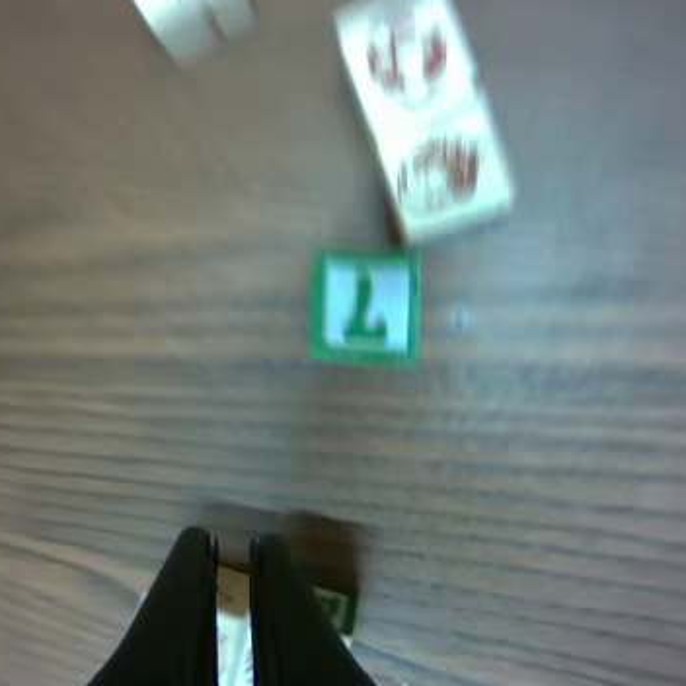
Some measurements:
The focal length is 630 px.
How wide should I open the fingers to get around the green block at <365, 289>?
=> 2.8 centimetres.
At what distance from the camera does the green block at <365, 289> appear?
=> 17.1 centimetres.
